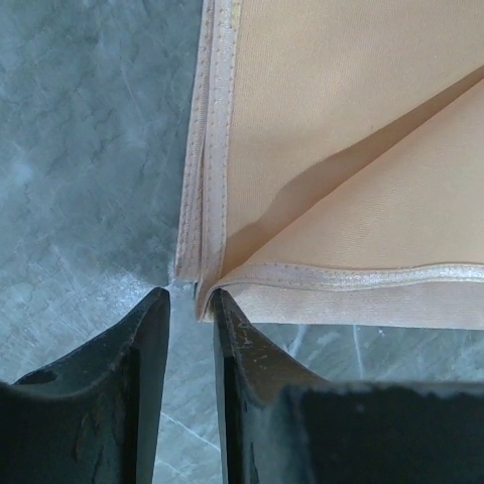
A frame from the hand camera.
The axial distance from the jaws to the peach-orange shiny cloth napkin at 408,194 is 3cm.
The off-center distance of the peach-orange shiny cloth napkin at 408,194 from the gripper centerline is 8cm to the right.
